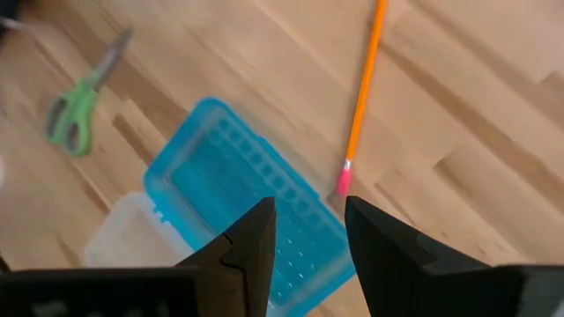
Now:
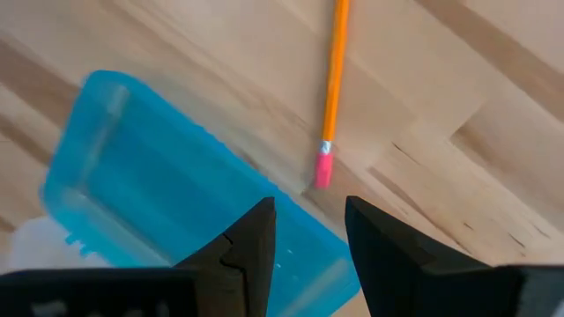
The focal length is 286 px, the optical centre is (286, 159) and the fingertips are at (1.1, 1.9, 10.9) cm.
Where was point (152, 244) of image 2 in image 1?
[205, 223]
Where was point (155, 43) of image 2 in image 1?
[243, 85]
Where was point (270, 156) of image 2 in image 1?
[306, 168]
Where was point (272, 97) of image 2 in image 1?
[313, 126]
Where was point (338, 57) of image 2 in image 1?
[361, 106]
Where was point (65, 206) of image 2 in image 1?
[155, 189]
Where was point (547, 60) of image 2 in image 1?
[496, 124]
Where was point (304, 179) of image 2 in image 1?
[329, 187]
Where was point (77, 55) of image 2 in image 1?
[192, 88]
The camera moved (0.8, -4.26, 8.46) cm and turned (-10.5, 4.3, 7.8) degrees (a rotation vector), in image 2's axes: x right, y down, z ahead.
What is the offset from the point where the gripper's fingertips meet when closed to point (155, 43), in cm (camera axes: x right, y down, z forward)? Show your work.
Match in image 1: (243, 85)
Lens distortion: small
With the camera's turn undone = (243, 85) rotated by (10.5, -4.3, -7.8) degrees = (203, 33)
Shift in x = 203 - 155 = 48 px
Pixels from centre = 203 - 286 = -83 px
Depth = (focal length * move right - pixels from centre * move ahead) / shift = (286 * 0.8 - (-83) * 8.46) / 48 = (228.8 - (-702.18)) / 48 = 930.98 / 48 = 19.4 cm
Right of the camera = (x - centre x) * depth / focal length = (155 - 286) * 19.4 / 286 = -8.9 cm
Down from the camera = (y - centre y) * depth / focal length = (43 - 159) * 19.4 / 286 = -7.9 cm
Offset = (right, down, depth) - fingertips = (-8.9, -7.9, 19.4) - (1.1, 1.9, 10.9) = (-10.0, -9.8, 8.5) cm
If I closed now, would that point be between the fingertips? no
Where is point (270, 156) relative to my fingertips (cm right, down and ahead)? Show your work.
Match in image 1: (306, 168)
Lens distortion: small
With the camera's turn undone = (306, 168) rotated by (10.5, -4.3, -7.8) degrees = (282, 114)
Shift in y = 114 - 156 = -42 px
Pixels from centre = 114 - 159 = -45 px
Depth = (focal length * move down - pixels from centre * move ahead) / shift = (286 * (-4.26) - (-45) * 8.46) / (-42) = (-1218.36 - (-380.7)) / (-42) = -837.66 / (-42) = 19.9 cm
Right of the camera = (x - centre x) * depth / focal length = (270 - 286) * 19.9 / 286 = -1.1 cm
Down from the camera = (y - centre y) * depth / focal length = (156 - 159) * 19.9 / 286 = -0.2 cm
Offset = (right, down, depth) - fingertips = (-1.1, -0.2, 19.9) - (1.1, 1.9, 10.9) = (-2.2, -2.1, 9.0) cm
If I closed now, would that point be between the fingertips? no
